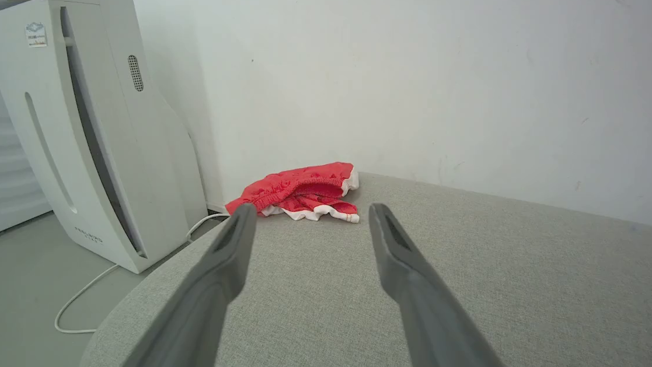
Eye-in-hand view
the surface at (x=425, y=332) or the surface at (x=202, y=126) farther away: surface at (x=202, y=126)
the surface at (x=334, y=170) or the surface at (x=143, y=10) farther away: surface at (x=143, y=10)
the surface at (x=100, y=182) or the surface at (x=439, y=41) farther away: surface at (x=100, y=182)
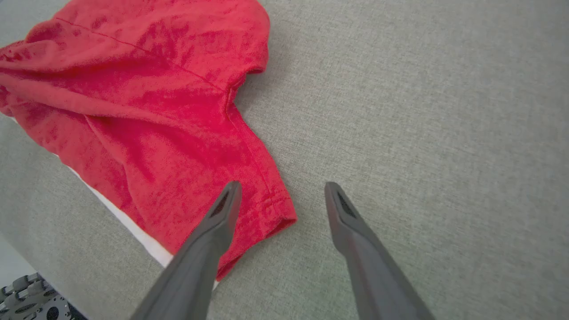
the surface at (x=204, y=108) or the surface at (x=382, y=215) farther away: surface at (x=204, y=108)
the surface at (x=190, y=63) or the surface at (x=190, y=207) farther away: surface at (x=190, y=63)
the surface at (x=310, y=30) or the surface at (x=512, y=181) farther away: surface at (x=310, y=30)
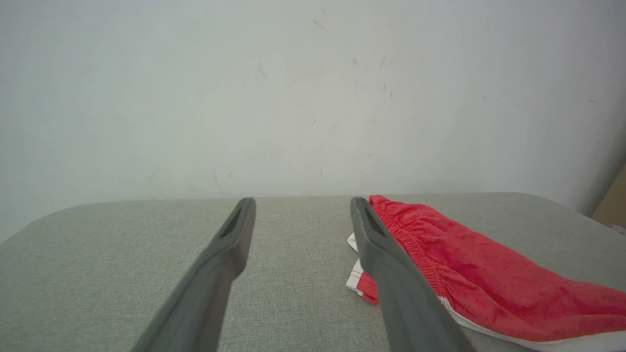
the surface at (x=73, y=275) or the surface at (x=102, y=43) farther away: surface at (x=102, y=43)
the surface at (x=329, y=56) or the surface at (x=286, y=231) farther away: surface at (x=329, y=56)
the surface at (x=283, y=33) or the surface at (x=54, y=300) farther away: surface at (x=283, y=33)
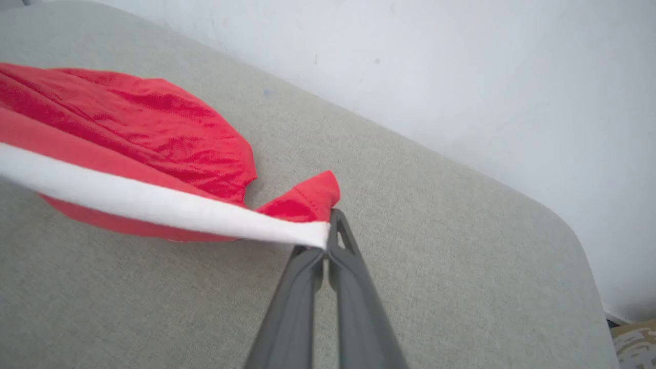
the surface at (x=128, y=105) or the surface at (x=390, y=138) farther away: surface at (x=390, y=138)
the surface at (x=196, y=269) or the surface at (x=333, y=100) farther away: surface at (x=333, y=100)
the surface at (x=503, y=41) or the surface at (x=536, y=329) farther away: surface at (x=503, y=41)
